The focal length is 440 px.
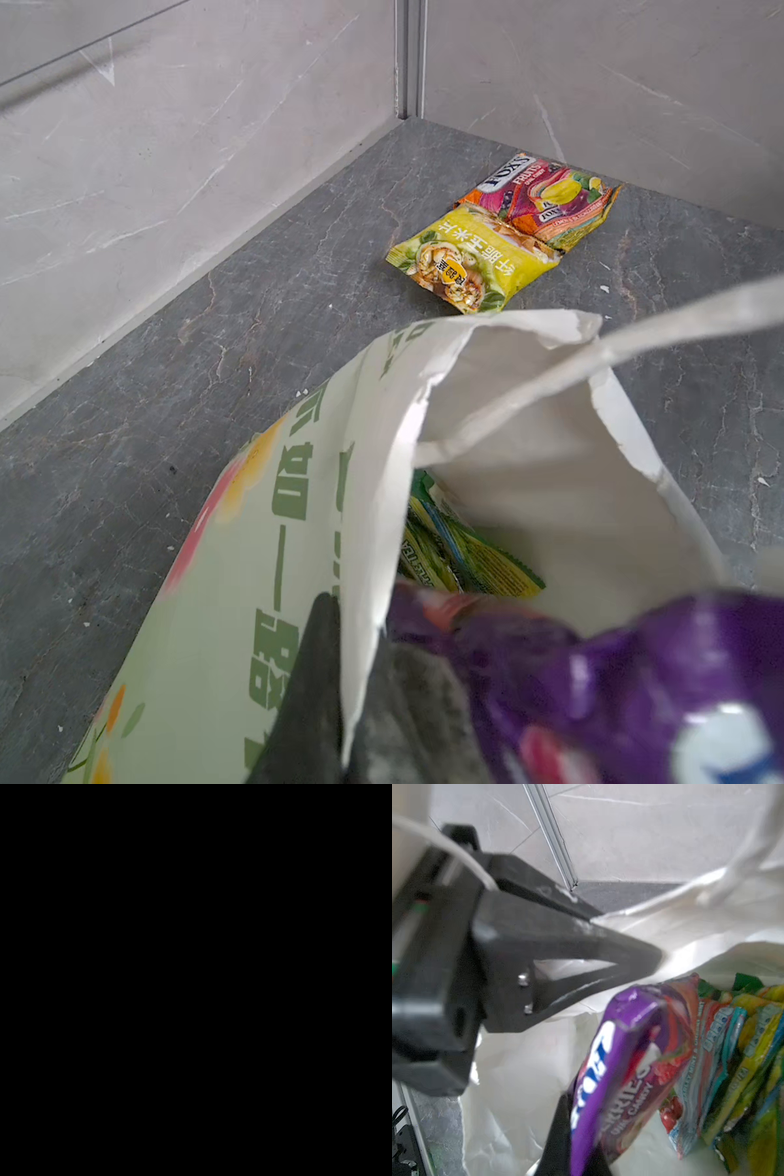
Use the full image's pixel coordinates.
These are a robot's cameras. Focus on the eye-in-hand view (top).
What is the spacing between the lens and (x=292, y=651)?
93mm

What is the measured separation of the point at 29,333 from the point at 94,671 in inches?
12.14

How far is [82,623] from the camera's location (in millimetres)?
312

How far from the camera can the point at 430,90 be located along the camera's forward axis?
2.323 ft

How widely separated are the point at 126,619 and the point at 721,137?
0.764 meters

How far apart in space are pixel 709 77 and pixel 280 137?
1.645 ft

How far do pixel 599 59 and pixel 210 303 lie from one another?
555 mm

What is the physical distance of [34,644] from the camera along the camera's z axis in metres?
0.303

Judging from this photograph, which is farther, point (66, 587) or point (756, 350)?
point (756, 350)

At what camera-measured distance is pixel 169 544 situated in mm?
342

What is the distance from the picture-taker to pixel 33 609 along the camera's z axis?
1.035 ft

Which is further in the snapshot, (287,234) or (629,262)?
(287,234)

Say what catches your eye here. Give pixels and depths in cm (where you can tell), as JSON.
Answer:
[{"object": "red-pink packet", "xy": [541, 193], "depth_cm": 51.3}, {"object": "purple packet", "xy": [701, 679]}, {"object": "yellow-green packet", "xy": [470, 262], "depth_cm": 44.3}]

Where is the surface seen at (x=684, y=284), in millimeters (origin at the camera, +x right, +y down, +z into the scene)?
(296, -104, 483)

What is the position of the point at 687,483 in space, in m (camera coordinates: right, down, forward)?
(0.226, 0.065, 0.372)

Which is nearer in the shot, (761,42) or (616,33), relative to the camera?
(761,42)

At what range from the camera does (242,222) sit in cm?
55.8

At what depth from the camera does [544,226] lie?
493 millimetres
